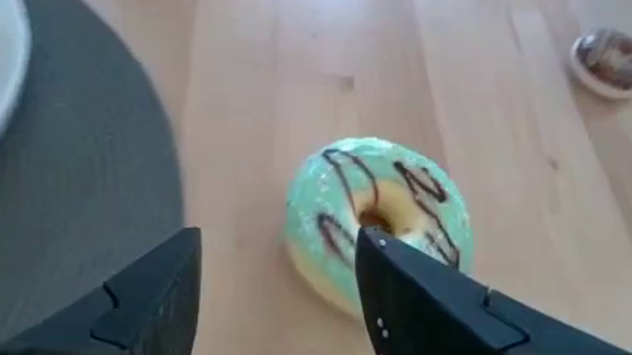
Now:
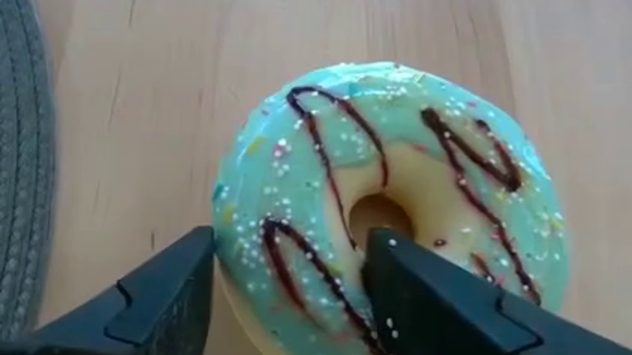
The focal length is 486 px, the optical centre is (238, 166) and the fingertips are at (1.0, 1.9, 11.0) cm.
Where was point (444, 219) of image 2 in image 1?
[408, 217]
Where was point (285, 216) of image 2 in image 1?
[328, 212]
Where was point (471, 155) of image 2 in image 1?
[420, 184]
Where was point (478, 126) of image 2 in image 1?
[423, 170]
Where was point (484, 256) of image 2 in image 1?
[431, 234]
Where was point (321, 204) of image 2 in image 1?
[345, 207]
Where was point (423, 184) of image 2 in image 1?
[396, 200]
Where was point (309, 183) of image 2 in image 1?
[338, 196]
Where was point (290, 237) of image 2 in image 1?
[332, 222]
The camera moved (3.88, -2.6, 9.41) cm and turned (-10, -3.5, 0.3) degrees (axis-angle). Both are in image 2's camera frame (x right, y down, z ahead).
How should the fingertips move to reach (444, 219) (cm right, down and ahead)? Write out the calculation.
Same point in image 1: (408, 217)
Lens distortion: small
With the camera's turn undone = (408, 217) rotated by (10, 3.5, -0.3) degrees = (442, 131)
Shift in y = 131 - 219 = -88 px
Pixels from centre = 131 - 166 = -35 px
Depth = (focal length * move down - pixels from centre * move ahead) / shift = (486 * (-2.6) - (-35) * 9.41) / (-88) = (-1263.6 - (-329.35)) / (-88) = -934.25 / (-88) = 10.6 cm
Right of the camera = (x - centre x) * depth / focal length = (444 - 238) * 10.6 / 486 = 4.5 cm
Down from the camera = (y - centre y) * depth / focal length = (219 - 166) * 10.6 / 486 = 1.2 cm
From the fingertips = (right, down, depth) - fingertips = (4.5, 1.2, 10.6) - (1.0, 1.9, 11.0) = (3.5, -0.7, -0.4) cm
Would the fingertips close on that exact spot? maybe
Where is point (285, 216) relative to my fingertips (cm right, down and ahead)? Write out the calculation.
Same point in image 1: (328, 212)
Lens distortion: small
With the camera's turn undone = (328, 212) rotated by (10, 3.5, -0.3) degrees = (359, 126)
Shift in y = 126 - 216 = -90 px
Pixels from centre = 126 - 166 = -40 px
Depth = (focal length * move down - pixels from centre * move ahead) / shift = (486 * (-2.6) - (-40) * 9.41) / (-90) = (-1263.6 - (-376.4)) / (-90) = -887.2 / (-90) = 9.9 cm
Right of the camera = (x - centre x) * depth / focal length = (285 - 238) * 9.9 / 486 = 1.0 cm
Down from the camera = (y - centre y) * depth / focal length = (216 - 166) * 9.9 / 486 = 1.0 cm
From the fingertips = (right, down, depth) - fingertips = (1.0, 1.0, 9.9) - (1.0, 1.9, 11.0) = (0.0, -0.9, -1.1) cm
Would the fingertips close on that exact spot? maybe
